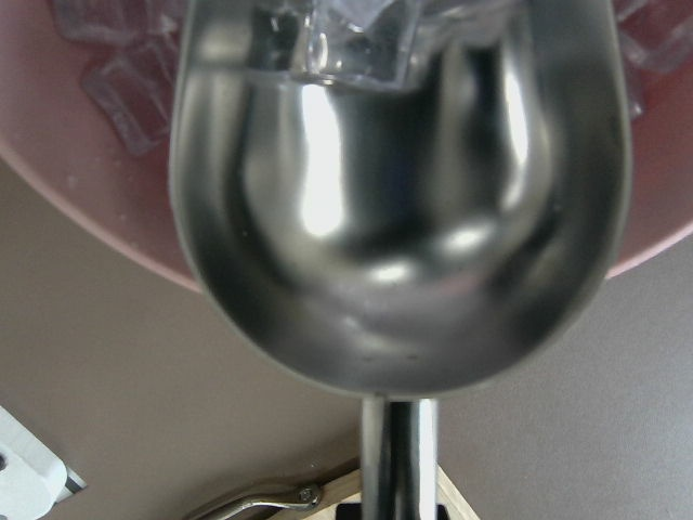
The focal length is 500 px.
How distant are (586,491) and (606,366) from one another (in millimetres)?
83

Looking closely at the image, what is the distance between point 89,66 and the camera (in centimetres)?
13.4

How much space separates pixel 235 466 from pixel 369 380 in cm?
19.8

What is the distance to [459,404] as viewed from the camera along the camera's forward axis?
25.2 cm

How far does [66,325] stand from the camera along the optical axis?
0.23 meters

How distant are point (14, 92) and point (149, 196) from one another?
1.52 inches

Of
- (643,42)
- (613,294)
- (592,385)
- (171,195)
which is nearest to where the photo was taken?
(171,195)

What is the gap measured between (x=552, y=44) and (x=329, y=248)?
6.9 centimetres

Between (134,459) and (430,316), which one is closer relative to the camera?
(430,316)

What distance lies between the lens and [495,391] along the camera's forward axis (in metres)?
0.25

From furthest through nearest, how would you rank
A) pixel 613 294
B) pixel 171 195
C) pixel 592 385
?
pixel 592 385
pixel 613 294
pixel 171 195

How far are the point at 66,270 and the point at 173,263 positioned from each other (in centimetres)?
11.8

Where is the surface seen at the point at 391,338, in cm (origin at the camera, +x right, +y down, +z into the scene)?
(0.9, 1.7, 10.6)

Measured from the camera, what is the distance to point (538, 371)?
0.802 feet

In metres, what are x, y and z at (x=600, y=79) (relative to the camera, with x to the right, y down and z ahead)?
(0.058, -0.041, 0.114)

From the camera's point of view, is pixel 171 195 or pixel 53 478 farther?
pixel 53 478

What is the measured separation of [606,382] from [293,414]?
0.16 m

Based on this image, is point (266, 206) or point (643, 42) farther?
point (643, 42)

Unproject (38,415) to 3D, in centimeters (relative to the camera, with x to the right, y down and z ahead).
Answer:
(-15.6, 7.9, 25.2)

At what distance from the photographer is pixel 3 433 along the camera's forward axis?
0.24 meters

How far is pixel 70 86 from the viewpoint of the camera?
13.0 centimetres

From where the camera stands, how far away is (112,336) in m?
0.23

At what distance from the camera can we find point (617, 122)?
11.4 cm
